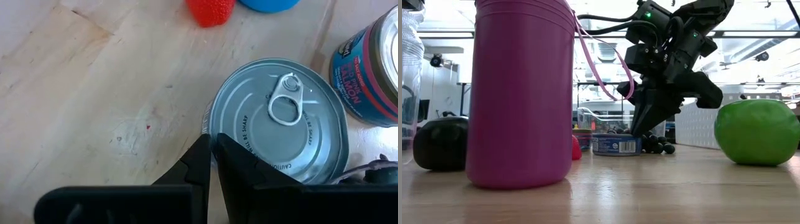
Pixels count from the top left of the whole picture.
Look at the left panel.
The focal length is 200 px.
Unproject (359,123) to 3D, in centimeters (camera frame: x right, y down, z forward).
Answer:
(13.2, 1.0, 16.3)

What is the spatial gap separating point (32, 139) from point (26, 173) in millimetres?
20

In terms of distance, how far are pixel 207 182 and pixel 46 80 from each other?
127 mm

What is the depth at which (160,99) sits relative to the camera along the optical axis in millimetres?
141

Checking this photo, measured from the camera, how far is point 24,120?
0.125m

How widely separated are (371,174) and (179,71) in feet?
0.462

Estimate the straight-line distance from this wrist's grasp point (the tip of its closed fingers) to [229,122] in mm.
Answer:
19

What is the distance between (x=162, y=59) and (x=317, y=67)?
126 mm

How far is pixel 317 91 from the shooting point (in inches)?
5.32

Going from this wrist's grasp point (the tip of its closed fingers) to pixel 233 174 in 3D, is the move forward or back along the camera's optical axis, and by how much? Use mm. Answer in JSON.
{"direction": "back", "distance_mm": 35}

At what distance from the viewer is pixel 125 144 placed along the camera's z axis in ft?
0.433

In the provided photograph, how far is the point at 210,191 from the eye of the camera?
135 millimetres

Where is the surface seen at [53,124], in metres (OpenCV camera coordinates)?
(-0.091, 0.009, 0.127)

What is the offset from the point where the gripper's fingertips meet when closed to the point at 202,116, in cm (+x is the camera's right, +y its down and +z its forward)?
(-0.8, -1.4, 3.4)

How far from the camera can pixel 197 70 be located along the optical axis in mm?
149

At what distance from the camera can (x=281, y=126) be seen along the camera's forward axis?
0.408 ft

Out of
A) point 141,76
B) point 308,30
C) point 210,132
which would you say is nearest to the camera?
point 210,132

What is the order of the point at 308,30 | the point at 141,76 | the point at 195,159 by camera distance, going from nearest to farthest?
1. the point at 195,159
2. the point at 141,76
3. the point at 308,30

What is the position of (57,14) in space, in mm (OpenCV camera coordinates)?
(-98, -67, 139)

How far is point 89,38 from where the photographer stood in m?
0.140

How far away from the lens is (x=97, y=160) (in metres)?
0.128

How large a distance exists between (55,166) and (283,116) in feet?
0.473

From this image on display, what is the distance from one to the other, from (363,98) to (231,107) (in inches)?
3.93

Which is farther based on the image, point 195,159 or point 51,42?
point 51,42

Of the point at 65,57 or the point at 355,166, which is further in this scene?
the point at 355,166

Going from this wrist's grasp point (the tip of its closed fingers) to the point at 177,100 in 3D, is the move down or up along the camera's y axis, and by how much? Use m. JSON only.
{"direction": "up", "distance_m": 0.026}
